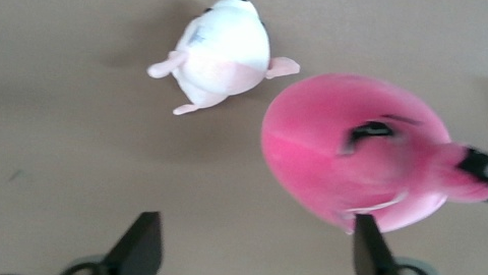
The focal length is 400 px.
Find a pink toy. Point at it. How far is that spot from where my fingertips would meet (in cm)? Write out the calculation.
Where the fingertips would meet: at (257, 242), depth ~ 16.4 cm
Pink toy: at (354, 145), depth ~ 33.0 cm
Forward = object depth - fingertip depth = 33.0 - 16.4 = 16.6 cm
Right of the fingertips ~ 7.1 cm
Down from the fingertips ~ -1.9 cm
Distance = sqrt(forward**2 + right**2 + down**2) = sqrt(16.6**2 + 7.1**2 + (-1.9)**2) = 18.2 cm
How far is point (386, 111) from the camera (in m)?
0.335
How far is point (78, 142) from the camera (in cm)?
53.3
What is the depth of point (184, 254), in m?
0.623
